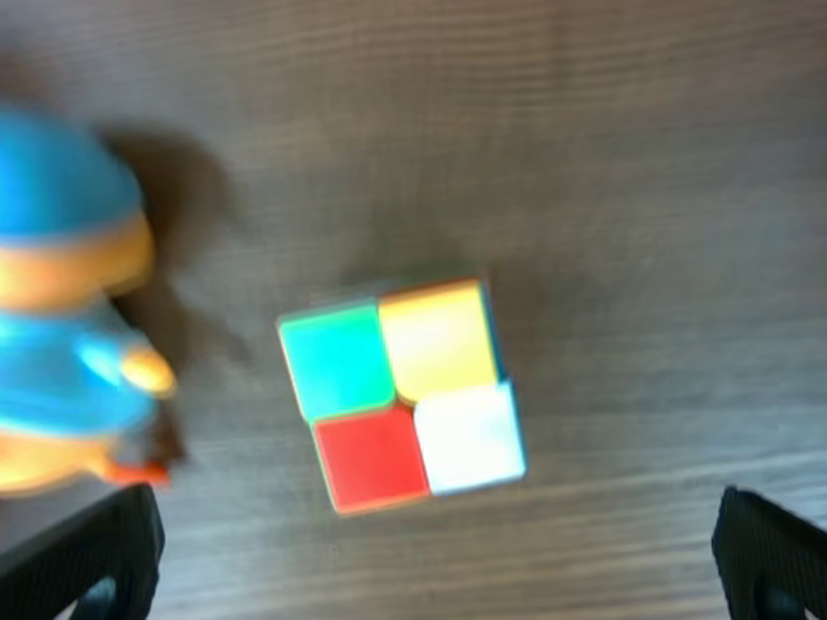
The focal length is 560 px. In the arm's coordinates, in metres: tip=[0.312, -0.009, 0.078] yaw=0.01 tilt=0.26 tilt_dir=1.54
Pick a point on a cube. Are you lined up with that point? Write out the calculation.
Cube: pixel (466, 419)
Spot straight below the gripper: (441, 425)
Gap right in the picture ~ 0.006 m
Gap up in the picture ~ 0.001 m
Picture right, in the arm's axes = (cos(yaw), sin(yaw)) = (cos(0.01), sin(0.01)) = (1.000, 0.010)
Picture up, in the arm's axes = (-sin(yaw), cos(yaw)) = (-0.010, 1.000)
Move = gap right * picture right + gap up * picture up = 0.006 * (1.000, 0.010) + 0.001 * (-0.010, 1.000) = (0.006, 0.001) m
Goal = tip + move = (0.312, -0.009) + (0.006, 0.001) = (0.318, -0.008) m
Distance to move = sqrt(0.006**2 + 0.001**2) = 0.006 m
Lined up (within 0.02 m)? 0.006 < 0.02, so yes
